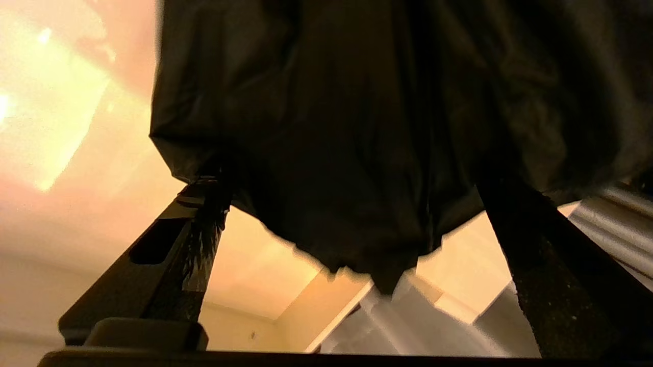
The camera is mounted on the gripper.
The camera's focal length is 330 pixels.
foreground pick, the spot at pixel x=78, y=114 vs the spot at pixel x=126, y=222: The spot at pixel x=78, y=114.
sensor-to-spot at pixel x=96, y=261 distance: 11.8 inches.
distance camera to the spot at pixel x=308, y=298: 16.8 inches.
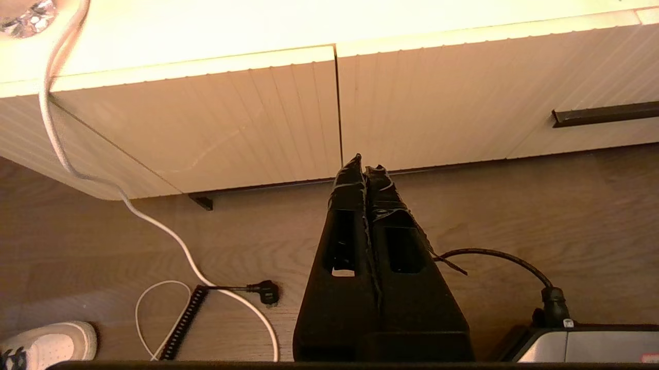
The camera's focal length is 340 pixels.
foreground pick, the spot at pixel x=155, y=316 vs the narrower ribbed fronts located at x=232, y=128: The narrower ribbed fronts located at x=232, y=128.
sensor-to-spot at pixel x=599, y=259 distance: 26.9 inches.
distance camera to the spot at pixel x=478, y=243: 28.6 inches.
